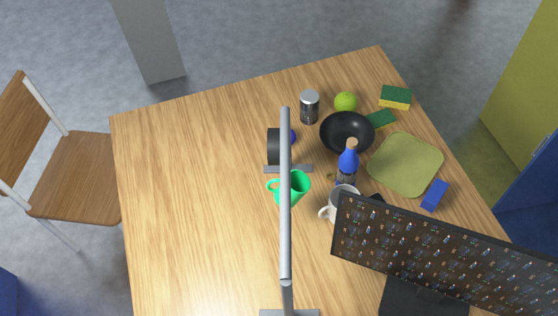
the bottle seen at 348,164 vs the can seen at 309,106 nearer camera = The bottle
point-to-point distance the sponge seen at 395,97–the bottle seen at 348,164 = 0.4 m
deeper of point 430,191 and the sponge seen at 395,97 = The sponge seen at 395,97
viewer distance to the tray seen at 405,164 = 1.4 m
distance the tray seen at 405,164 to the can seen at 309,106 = 0.4 m
